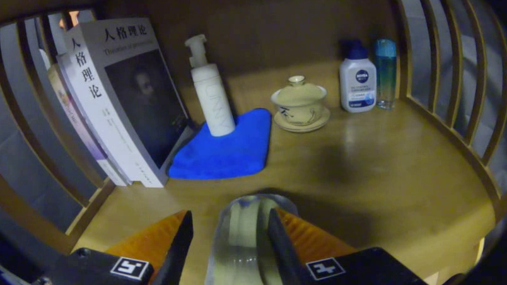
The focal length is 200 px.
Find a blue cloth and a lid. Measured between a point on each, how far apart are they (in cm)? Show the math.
Blue cloth: pixel (222, 157), depth ≈ 25.8 cm
Lid: pixel (301, 94), depth ≈ 26.6 cm
Gap across the image ≈ 14.5 cm
Depth gap = 26.6 − 25.8 = 0.8 cm
Straight-line distance = √(gap across the image² + depth gap²) = √(14.5² + 0.8²) = 14.5 cm
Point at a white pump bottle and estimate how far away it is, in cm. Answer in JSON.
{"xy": [214, 102], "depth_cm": 30.5}
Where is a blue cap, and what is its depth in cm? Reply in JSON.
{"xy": [384, 45], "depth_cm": 21.6}
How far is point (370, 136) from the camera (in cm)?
23.8
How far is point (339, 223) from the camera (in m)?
0.148
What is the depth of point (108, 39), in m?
0.188
